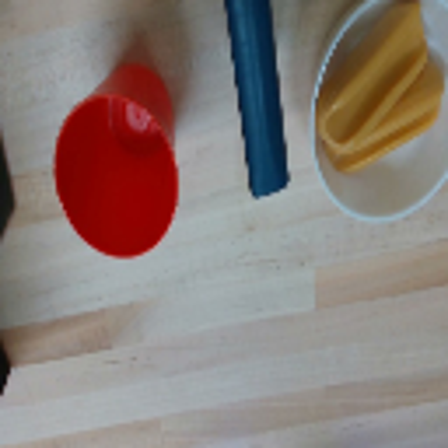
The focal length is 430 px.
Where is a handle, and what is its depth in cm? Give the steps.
Location: (250, 29)
Edge pixels: (238, 100), (276, 95)
Apparent span = √((276 - 238)² + (100 - 95)²) = 38 px
Real span ≈ 2.2 cm
Distance from the camera = focal length × real span / apparent span = 430 × 2.2 / 38 = 24.9 cm
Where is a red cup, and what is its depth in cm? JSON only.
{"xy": [117, 169], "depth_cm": 30.5}
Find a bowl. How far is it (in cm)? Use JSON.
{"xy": [407, 180], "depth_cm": 33.2}
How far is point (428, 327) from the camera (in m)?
0.404
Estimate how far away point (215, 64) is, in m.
0.313
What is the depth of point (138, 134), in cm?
32.6
